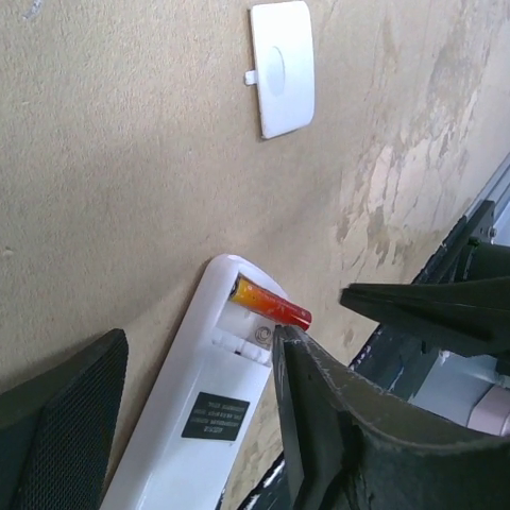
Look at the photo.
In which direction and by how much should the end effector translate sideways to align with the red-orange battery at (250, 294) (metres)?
The lateral shift required before the jaws line up with the red-orange battery at (250, 294) is 0.016 metres to the right.
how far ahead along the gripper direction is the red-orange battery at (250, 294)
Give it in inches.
In the pointing direction, the distance still to close between the jaws and the red-orange battery at (250, 294) is 1.0 inches.
